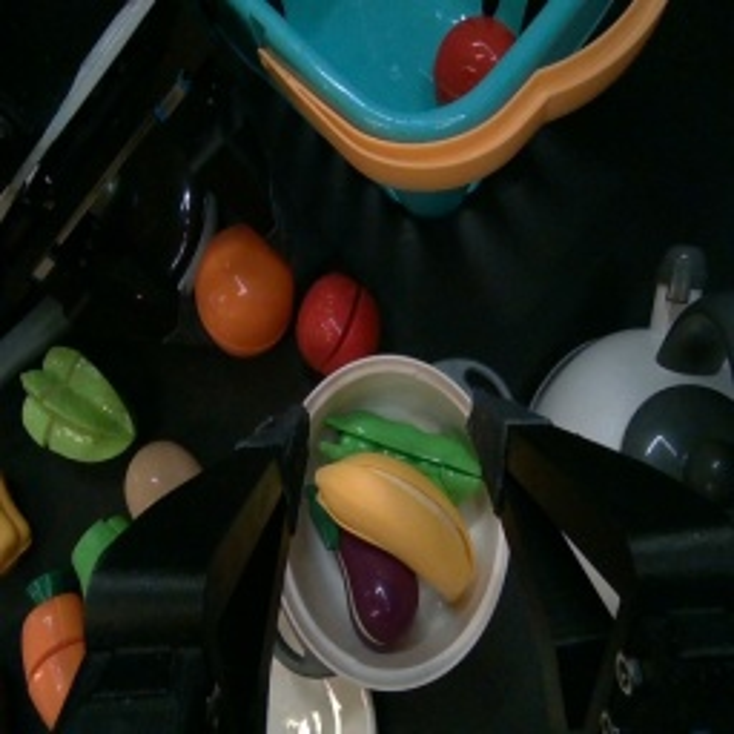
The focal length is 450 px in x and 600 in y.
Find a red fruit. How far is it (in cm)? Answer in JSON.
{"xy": [336, 325], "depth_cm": 26.0}
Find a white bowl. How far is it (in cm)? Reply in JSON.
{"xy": [391, 385], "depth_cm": 24.6}
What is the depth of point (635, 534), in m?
0.073
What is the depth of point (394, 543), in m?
0.226
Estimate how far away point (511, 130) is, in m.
0.161
